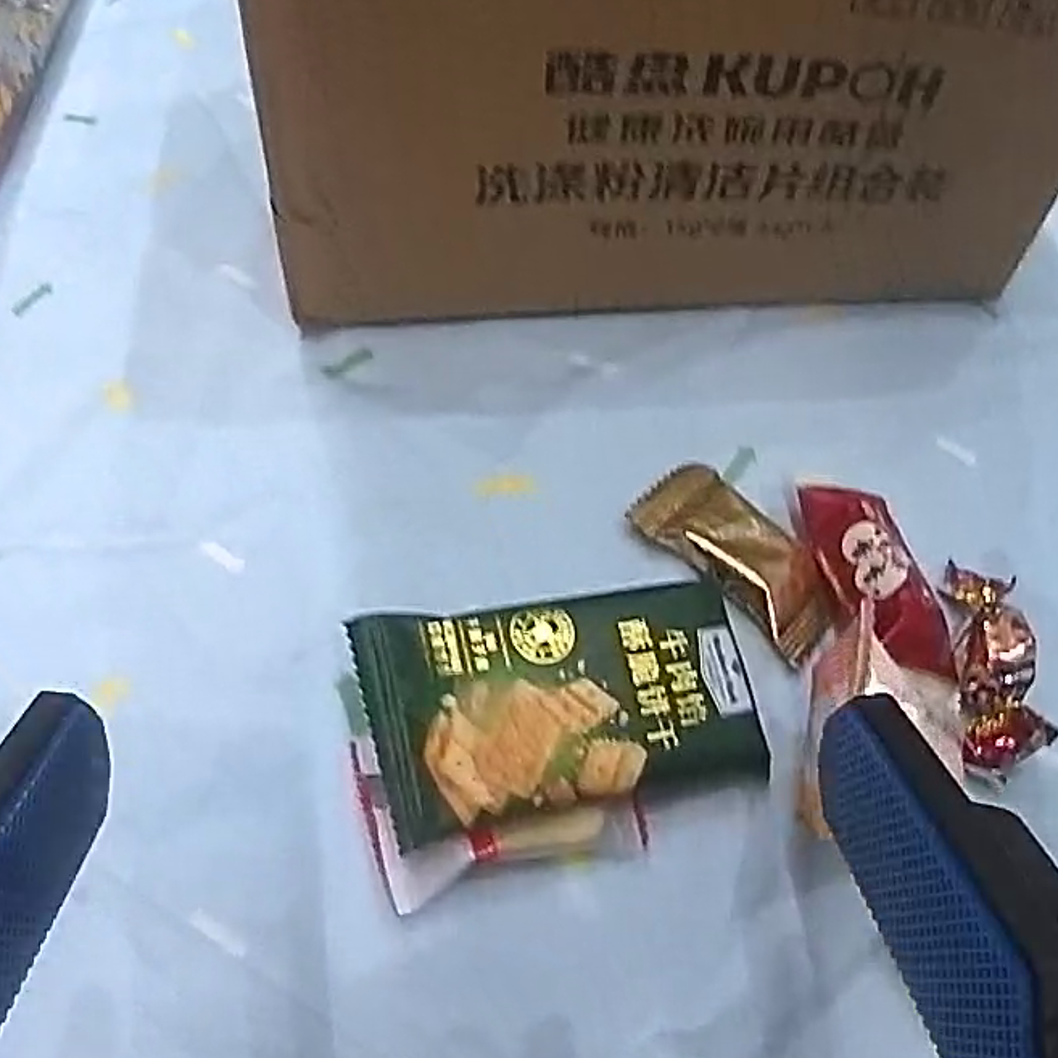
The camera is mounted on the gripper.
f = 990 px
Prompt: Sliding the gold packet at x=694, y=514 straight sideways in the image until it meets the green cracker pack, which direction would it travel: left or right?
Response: Left.

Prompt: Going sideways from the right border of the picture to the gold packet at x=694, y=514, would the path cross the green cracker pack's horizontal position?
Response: No.

